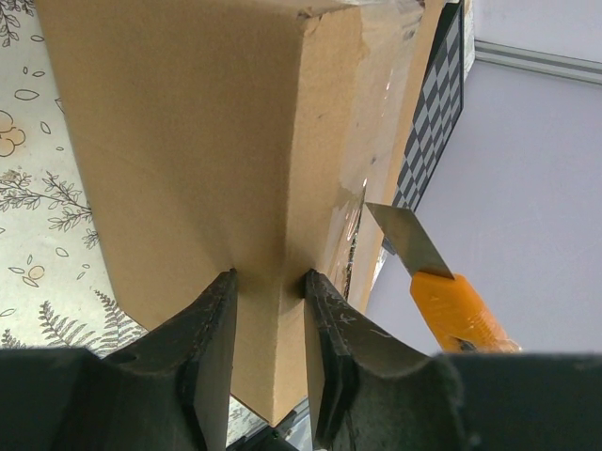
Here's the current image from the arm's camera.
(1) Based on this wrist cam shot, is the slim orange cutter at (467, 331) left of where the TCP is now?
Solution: No.
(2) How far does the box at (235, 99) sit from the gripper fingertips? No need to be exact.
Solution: 7 cm.
